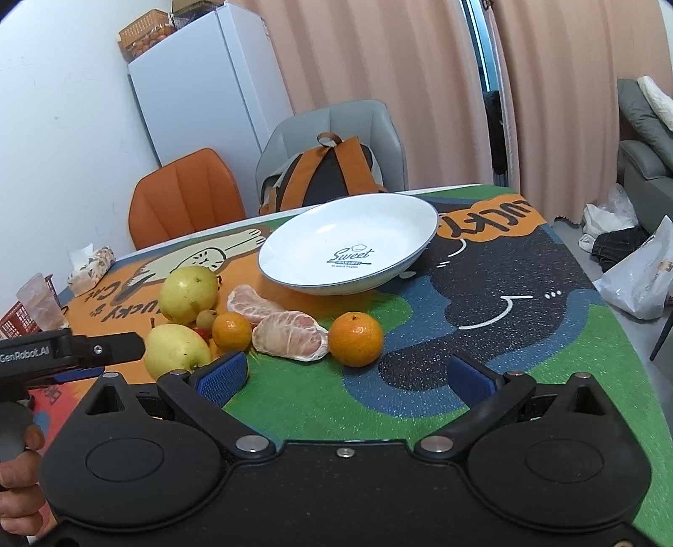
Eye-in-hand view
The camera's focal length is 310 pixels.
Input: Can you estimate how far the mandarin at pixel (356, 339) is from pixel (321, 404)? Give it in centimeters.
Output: 5.5 cm
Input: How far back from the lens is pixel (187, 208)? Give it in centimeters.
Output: 111.0 cm
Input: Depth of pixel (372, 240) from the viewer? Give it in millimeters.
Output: 383 mm
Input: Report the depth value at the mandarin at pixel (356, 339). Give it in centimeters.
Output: 22.0 cm
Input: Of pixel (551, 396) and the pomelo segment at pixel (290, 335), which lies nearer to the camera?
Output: pixel (551, 396)
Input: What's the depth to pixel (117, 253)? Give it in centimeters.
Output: 94.4 cm
